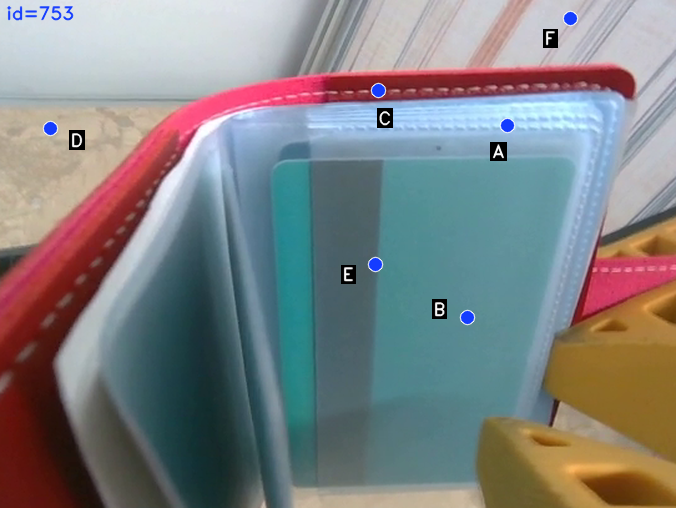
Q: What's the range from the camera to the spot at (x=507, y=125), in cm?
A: It's roughly 8.9 cm from the lens.
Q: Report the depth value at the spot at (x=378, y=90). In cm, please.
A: 9.0 cm.
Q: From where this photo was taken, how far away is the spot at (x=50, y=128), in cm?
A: Looks like 50.5 cm.
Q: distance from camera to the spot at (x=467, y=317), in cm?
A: The spot at (x=467, y=317) sits about 10.7 cm away.
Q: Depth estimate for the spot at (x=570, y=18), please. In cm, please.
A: The camera is 63.1 cm from the spot at (x=570, y=18).
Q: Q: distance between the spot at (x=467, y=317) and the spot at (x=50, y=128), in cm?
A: It's about 54.2 cm.
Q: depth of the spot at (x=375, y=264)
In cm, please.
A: That's 10.0 cm.
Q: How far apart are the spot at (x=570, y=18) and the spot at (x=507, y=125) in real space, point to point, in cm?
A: Around 66.2 cm.
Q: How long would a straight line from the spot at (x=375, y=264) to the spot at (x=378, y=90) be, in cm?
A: approx 3.3 cm
